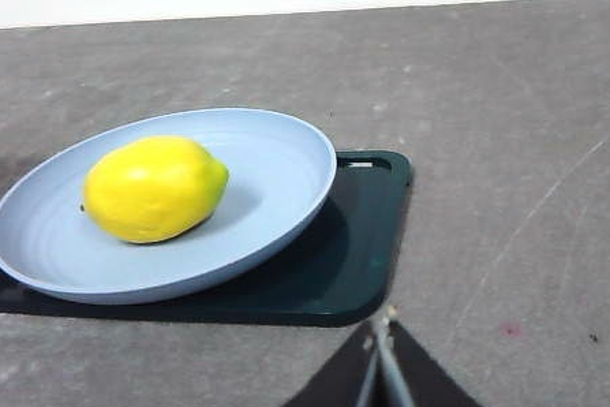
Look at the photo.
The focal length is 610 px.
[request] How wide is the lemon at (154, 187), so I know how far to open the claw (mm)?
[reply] 68 millimetres.
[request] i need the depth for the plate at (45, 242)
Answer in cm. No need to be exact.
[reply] 36 centimetres.
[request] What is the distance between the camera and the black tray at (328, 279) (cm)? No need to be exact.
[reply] 32 centimetres.
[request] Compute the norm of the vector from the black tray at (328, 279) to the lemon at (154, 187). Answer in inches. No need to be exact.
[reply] 4 inches.
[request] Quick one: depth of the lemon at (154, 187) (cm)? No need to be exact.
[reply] 33 centimetres.
